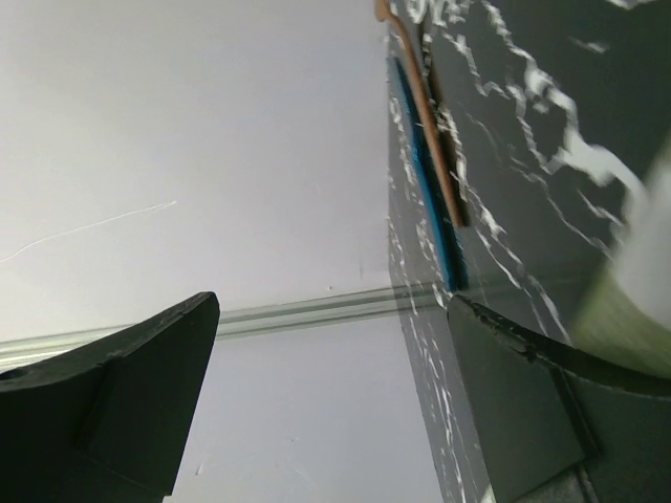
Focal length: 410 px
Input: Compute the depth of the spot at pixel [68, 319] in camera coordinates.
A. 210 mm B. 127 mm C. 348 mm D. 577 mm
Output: D
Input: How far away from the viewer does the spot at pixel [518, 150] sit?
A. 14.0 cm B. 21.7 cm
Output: A
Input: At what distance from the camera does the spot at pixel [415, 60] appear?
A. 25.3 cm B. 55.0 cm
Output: A
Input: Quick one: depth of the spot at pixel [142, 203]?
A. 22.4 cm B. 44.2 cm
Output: B
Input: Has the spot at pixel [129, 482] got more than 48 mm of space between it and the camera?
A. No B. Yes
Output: B
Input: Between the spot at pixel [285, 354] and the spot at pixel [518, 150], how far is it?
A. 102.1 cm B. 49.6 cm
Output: B
